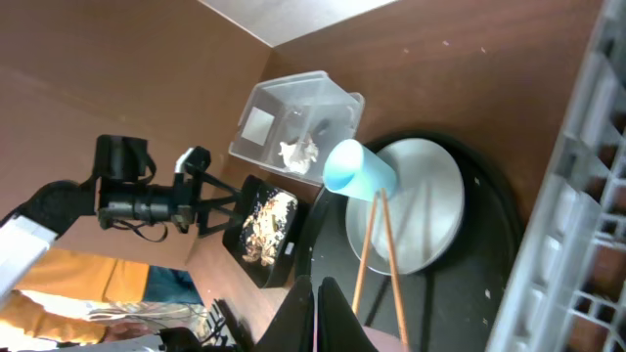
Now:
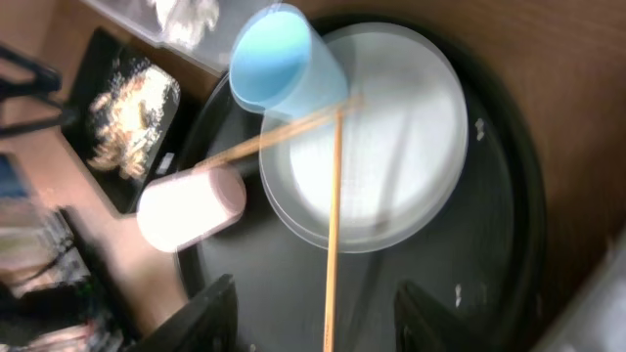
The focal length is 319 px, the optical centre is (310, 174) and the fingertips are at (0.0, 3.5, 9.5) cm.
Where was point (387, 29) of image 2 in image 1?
[412, 141]
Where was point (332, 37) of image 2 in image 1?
[380, 151]
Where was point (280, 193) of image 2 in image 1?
[361, 249]
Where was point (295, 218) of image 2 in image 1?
[372, 264]
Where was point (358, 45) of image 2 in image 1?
[398, 154]
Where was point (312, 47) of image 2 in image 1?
[363, 157]
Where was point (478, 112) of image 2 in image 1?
[477, 176]
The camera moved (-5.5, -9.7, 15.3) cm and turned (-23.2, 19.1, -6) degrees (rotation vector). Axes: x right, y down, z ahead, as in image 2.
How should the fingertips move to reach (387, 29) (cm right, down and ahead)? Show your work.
Match in image 1: (412, 141)
Lens distortion: small
Without the rotation = (412, 141) rotated by (23.2, -19.1, 6) degrees = (317, 8)
Parallax in x = 317 - 387 = -70 px
Pixels from centre = 317 - 310 = 7 px
Depth = (focal length * move right - pixels from centre * move ahead) / parallax = (319 * (-5.5) - 7 * 15.3) / (-70) = (-1754.5 - 107.1) / (-70) = -1861.6 / (-70) = 26.6 cm
Right of the camera = (x - centre x) * depth / focal length = (387 - 310) * 26.6 / 319 = 6.4 cm
Down from the camera = (y - centre y) * depth / focal length = (29 - 174) * 26.6 / 319 = -12.1 cm
Offset = (right, down, depth) - fingertips = (6.4, -12.1, 26.6) - (0.0, 3.5, 9.5) = (6.4, -15.6, 17.1) cm
Between the fingers? no
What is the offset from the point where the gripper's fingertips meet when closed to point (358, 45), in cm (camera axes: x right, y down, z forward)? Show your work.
Match in image 1: (398, 154)
Lens distortion: small
Without the rotation = (398, 154) rotated by (23.2, -19.1, 6) degrees = (301, 20)
Parallax in x = 301 - 358 = -57 px
Pixels from centre = 301 - 310 = -9 px
Depth = (focal length * move right - pixels from centre * move ahead) / parallax = (319 * (-5.5) - (-9) * 15.3) / (-57) = (-1754.5 - (-137.7)) / (-57) = -1616.8 / (-57) = 28.4 cm
Right of the camera = (x - centre x) * depth / focal length = (358 - 310) * 28.4 / 319 = 4.3 cm
Down from the camera = (y - centre y) * depth / focal length = (45 - 174) * 28.4 / 319 = -11.5 cm
Offset = (right, down, depth) - fingertips = (4.3, -11.5, 28.4) - (0.0, 3.5, 9.5) = (4.3, -15.0, 18.9) cm
Between the fingers? no
